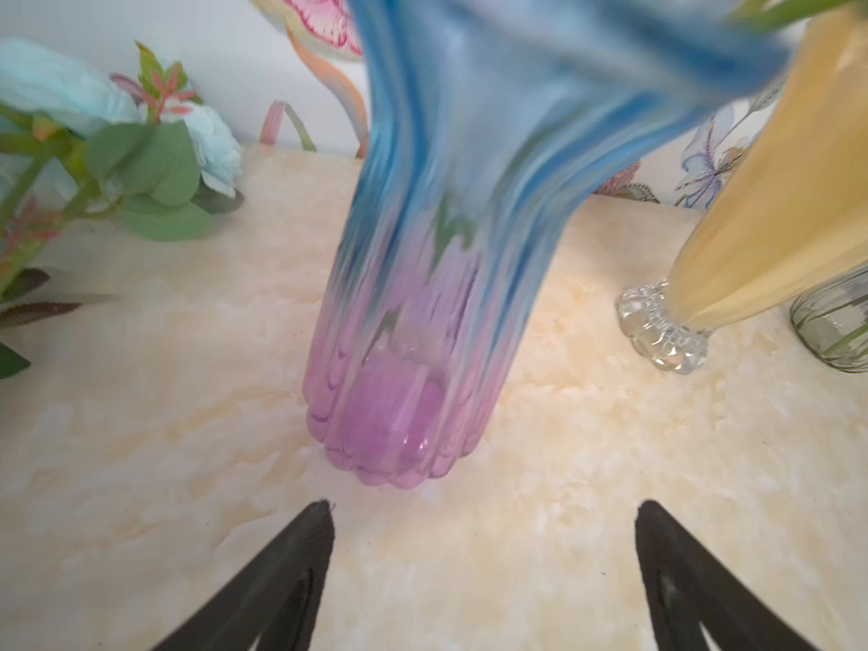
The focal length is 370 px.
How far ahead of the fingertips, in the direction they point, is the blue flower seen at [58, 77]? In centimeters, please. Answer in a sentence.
The along-axis distance from the fingertips to the blue flower seen at [58, 77] works out to 14.1 cm.
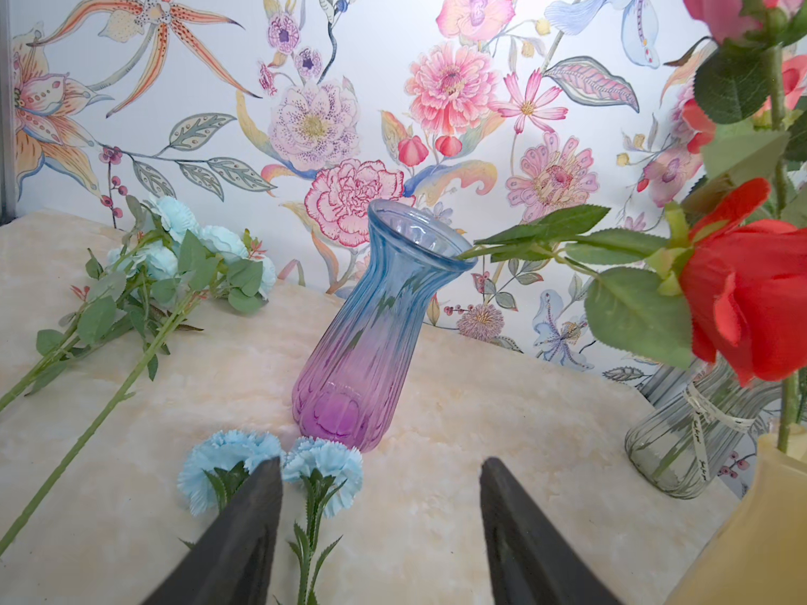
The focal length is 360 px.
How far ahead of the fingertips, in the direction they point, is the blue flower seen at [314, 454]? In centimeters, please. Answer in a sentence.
The along-axis distance from the fingertips to the blue flower seen at [314, 454] works out to 12.7 cm.
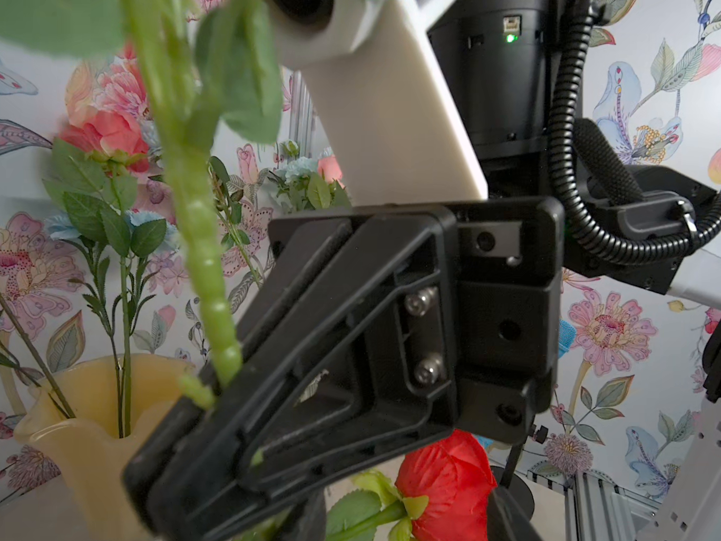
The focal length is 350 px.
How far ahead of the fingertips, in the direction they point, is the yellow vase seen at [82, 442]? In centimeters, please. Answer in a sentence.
The along-axis distance from the fingertips to the yellow vase seen at [82, 442] works out to 15.8 cm.
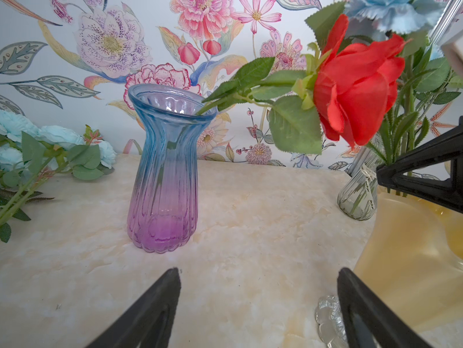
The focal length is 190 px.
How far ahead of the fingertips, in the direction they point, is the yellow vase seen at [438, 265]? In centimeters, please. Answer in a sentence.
The along-axis distance from the fingertips to the yellow vase seen at [438, 265] works out to 4.3 cm.
